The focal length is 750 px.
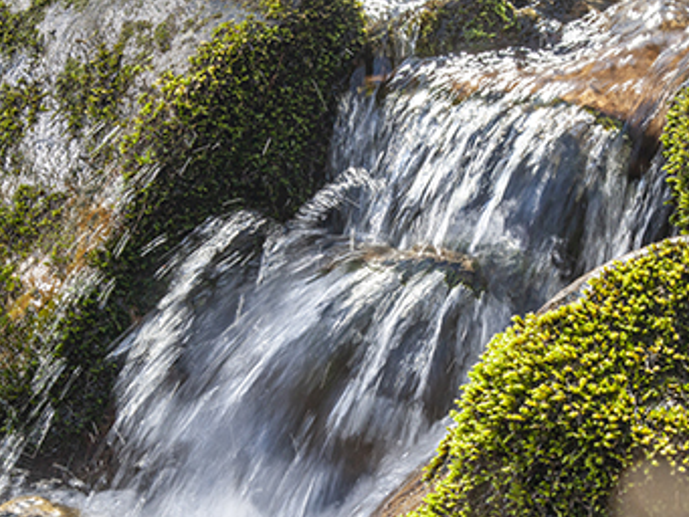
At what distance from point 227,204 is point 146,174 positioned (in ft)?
1.95

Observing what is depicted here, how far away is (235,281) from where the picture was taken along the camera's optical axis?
5.39m

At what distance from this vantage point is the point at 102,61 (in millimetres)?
6123

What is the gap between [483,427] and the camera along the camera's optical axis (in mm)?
2999

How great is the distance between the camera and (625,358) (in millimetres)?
2955

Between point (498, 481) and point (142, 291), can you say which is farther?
point (142, 291)

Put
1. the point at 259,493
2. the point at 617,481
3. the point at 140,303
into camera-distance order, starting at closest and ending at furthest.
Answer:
the point at 617,481
the point at 259,493
the point at 140,303

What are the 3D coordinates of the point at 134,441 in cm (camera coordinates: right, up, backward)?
(-136, -119, -491)

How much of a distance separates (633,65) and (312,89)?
7.85 ft

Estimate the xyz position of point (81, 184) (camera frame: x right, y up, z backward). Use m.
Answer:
(-1.90, 0.52, -5.64)

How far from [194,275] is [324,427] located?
1.55 meters

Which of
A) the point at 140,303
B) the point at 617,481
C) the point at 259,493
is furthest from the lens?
the point at 140,303

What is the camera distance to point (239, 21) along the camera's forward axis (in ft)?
19.2

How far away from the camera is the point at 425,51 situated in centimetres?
638

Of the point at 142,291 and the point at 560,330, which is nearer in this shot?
the point at 560,330

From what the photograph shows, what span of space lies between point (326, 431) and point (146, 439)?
4.08ft

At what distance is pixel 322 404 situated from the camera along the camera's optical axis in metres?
4.59

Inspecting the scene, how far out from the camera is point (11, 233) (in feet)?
19.0

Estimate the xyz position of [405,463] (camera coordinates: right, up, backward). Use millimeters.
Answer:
(345, -1167, -4188)

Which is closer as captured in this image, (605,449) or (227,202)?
(605,449)

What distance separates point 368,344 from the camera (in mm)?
4710

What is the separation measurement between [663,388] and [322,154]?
12.2 ft

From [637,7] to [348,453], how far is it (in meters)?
4.63
